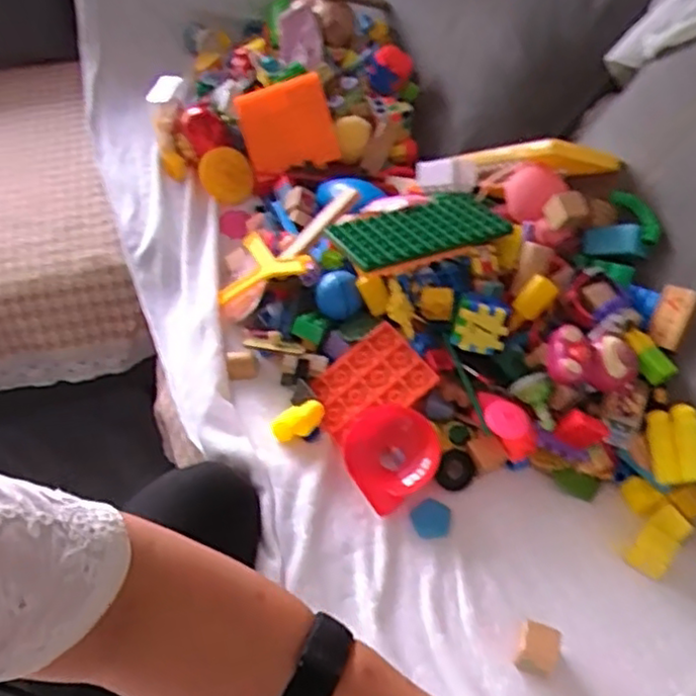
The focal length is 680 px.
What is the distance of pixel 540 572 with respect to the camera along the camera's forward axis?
2.069ft

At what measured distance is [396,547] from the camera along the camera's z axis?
0.633 meters

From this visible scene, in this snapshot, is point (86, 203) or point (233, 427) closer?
point (233, 427)

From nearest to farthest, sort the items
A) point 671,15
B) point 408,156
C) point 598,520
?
1. point 598,520
2. point 671,15
3. point 408,156

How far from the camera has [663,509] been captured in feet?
2.135

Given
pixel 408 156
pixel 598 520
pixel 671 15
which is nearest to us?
pixel 598 520

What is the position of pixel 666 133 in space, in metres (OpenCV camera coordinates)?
(0.344, -0.232, 0.738)

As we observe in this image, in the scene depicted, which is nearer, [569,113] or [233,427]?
[233,427]

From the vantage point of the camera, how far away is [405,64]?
0.991 metres

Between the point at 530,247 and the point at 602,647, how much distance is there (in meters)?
0.392

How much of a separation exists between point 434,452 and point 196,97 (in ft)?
2.363

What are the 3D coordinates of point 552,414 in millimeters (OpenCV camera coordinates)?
(202, 65, 672)

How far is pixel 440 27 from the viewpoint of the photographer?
3.412ft

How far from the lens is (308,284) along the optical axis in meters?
0.797

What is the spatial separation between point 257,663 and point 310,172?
74.6 cm

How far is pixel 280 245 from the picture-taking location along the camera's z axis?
0.836 meters

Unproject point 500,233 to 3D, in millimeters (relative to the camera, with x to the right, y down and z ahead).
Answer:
(167, -126, 748)

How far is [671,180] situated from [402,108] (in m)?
0.427

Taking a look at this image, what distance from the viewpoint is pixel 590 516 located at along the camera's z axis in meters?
0.669

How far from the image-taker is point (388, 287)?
0.750 m

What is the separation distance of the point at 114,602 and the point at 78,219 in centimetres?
74.8

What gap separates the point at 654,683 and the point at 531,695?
0.105m

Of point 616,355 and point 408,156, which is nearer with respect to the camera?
point 616,355
